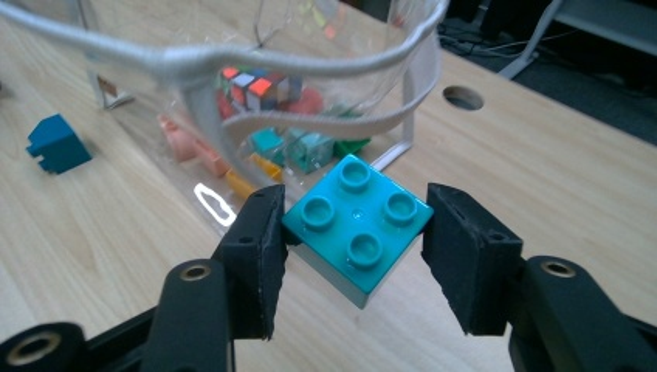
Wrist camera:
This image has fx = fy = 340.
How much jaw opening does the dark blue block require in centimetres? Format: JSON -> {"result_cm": 3.1}
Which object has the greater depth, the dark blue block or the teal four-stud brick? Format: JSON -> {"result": "dark blue block"}
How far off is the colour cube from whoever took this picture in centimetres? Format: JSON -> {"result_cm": 28.2}
